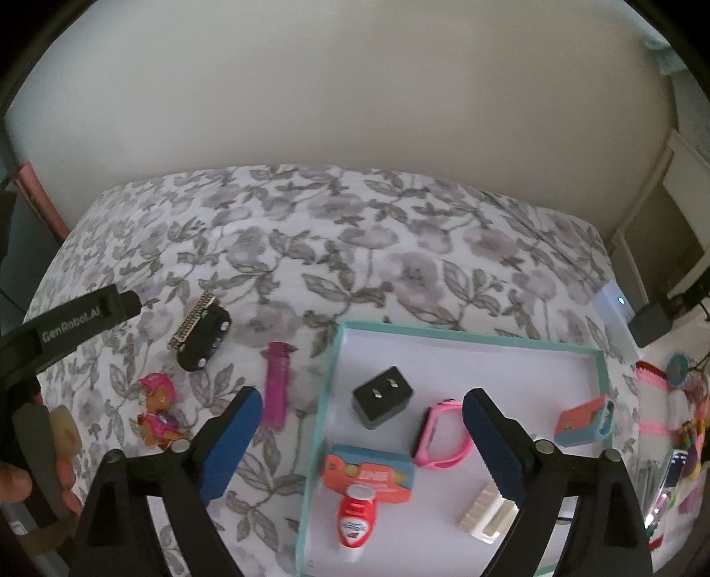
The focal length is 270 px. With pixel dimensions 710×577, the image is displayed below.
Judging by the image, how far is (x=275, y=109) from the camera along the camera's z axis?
355mm

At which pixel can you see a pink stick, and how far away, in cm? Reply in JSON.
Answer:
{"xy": [275, 385], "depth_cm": 23.4}

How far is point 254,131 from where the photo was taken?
1.290 feet

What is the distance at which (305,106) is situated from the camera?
348 mm

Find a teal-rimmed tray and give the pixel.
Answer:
(599,373)

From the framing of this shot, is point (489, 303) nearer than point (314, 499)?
No

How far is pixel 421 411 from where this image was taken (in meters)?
0.225

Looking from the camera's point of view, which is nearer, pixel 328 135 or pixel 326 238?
pixel 326 238

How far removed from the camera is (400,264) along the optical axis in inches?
11.57

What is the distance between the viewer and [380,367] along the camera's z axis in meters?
0.246

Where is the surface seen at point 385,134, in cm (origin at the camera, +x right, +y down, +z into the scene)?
(4.1, -28.9, 37.4)

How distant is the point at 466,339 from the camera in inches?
9.30

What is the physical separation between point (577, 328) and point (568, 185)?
0.284m

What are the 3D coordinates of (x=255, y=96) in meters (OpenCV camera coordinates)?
(-0.179, -0.371, 0.333)

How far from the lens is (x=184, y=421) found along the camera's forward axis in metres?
0.221

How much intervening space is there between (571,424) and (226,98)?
677mm

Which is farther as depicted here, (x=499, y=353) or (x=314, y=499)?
(x=499, y=353)

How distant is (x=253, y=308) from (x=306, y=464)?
169 millimetres

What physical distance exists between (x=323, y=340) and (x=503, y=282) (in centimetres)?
21.1
